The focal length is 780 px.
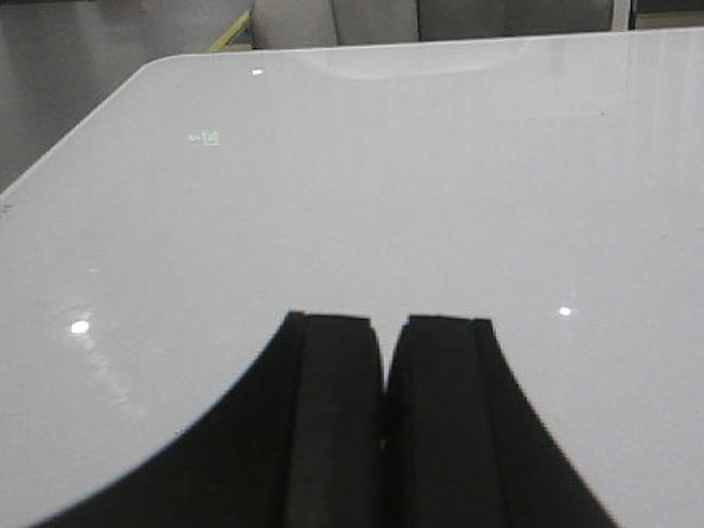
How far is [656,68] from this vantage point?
0.72 meters

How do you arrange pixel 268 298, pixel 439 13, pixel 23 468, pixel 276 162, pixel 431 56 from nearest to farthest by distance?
1. pixel 23 468
2. pixel 268 298
3. pixel 276 162
4. pixel 431 56
5. pixel 439 13

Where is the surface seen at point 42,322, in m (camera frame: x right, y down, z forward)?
(-0.173, 0.032, 0.457)

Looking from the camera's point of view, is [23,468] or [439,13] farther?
[439,13]

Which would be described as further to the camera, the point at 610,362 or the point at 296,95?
the point at 296,95

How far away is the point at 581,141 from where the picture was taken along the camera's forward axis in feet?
1.95

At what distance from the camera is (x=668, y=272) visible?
0.43 m

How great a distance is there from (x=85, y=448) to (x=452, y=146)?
0.36 meters

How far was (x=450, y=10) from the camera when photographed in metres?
1.09

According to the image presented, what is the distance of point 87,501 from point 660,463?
29.4 cm

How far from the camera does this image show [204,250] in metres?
0.51

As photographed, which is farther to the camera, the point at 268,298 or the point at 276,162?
the point at 276,162

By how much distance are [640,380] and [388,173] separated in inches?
10.62

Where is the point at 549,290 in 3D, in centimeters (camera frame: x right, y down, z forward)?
(10.9, 1.5, 43.0)

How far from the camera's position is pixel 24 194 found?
611mm

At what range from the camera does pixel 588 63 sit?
0.75m

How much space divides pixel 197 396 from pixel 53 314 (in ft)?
0.42

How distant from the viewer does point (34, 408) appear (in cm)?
39.3

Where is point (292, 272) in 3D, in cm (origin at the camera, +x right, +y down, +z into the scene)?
(-3.6, 0.5, 47.5)

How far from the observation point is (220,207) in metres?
0.56

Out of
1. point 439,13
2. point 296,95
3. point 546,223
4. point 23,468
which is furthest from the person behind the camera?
point 439,13

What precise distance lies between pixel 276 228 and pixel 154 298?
9.6 centimetres
